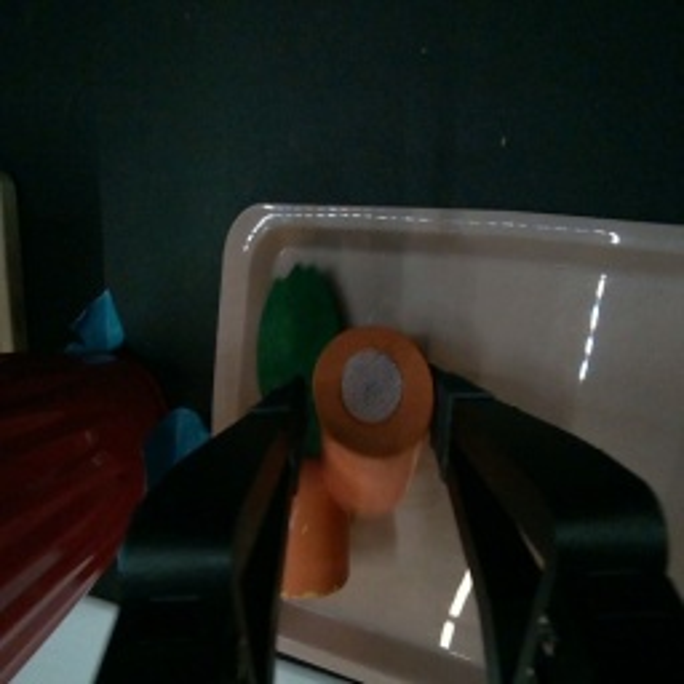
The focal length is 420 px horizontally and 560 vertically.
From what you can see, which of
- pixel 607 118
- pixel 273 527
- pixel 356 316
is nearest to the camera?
pixel 273 527

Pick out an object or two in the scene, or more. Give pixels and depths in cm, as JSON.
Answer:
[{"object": "plate", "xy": [533, 348], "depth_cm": 15.7}]

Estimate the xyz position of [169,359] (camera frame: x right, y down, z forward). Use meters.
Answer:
(-0.085, 0.006, 0.206)

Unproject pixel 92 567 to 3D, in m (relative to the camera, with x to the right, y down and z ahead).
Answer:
(-0.096, 0.065, 0.160)

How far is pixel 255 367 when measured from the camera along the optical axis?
190mm

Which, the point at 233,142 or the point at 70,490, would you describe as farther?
the point at 233,142

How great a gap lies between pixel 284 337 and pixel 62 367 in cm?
9.0

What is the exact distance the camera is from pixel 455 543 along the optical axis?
0.176 meters

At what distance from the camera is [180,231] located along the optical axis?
0.196m

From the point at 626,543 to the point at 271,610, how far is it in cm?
7.6

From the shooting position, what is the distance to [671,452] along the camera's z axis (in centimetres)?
14.8

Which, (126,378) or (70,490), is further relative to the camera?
(126,378)

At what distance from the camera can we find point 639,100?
0.136m

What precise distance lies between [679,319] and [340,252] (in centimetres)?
12.2

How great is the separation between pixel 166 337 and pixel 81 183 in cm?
7.5

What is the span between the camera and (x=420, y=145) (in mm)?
159

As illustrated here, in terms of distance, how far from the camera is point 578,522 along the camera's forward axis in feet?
0.232

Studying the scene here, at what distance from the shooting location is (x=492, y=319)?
16.0cm
